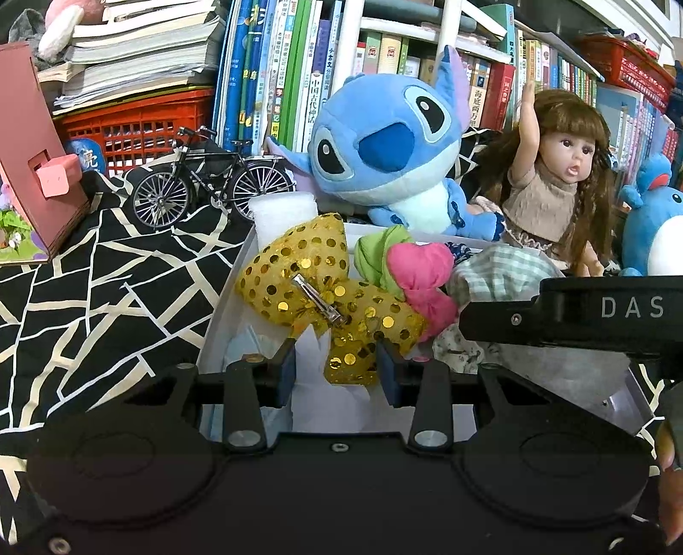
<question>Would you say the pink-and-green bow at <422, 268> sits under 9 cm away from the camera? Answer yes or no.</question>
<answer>no</answer>
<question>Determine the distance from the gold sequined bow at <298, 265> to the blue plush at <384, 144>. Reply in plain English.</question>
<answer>The estimated distance from the blue plush at <384, 144> to the gold sequined bow at <298, 265> is 12.2 cm.</answer>
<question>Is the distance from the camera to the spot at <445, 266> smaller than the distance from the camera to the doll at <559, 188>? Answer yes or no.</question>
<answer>yes</answer>
